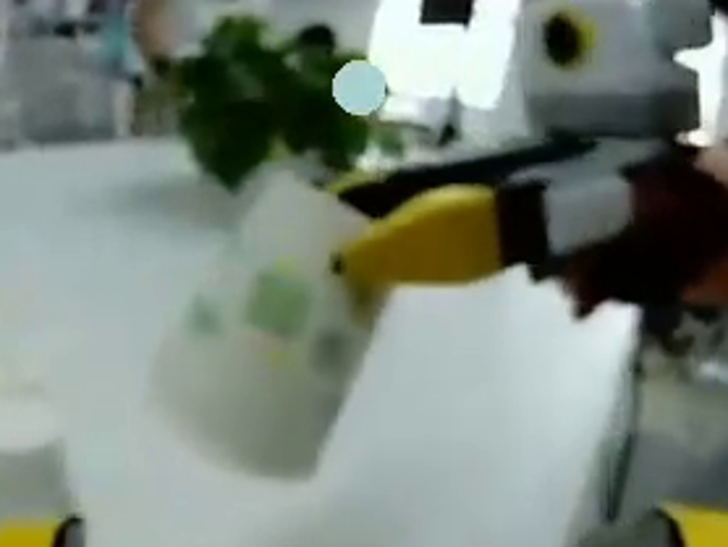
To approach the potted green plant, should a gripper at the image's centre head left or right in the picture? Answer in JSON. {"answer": "left"}
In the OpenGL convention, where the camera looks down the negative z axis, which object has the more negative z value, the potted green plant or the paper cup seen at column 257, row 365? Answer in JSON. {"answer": "the potted green plant"}
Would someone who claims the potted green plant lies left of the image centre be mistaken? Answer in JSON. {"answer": "no"}
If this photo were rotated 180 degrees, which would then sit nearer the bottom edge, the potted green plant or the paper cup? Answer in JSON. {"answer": "the potted green plant"}
